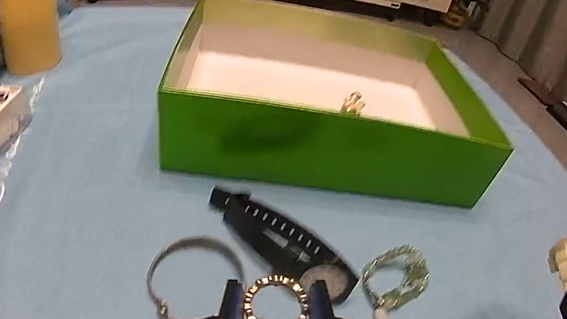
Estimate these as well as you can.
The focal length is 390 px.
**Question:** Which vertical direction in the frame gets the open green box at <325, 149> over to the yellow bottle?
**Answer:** up

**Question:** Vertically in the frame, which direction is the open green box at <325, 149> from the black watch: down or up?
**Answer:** up

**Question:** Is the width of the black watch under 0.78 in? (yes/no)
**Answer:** no

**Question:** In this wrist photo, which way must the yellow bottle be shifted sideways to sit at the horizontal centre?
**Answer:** right

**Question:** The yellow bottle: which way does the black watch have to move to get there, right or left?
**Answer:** left

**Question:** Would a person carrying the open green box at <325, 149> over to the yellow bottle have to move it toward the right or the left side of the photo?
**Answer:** left

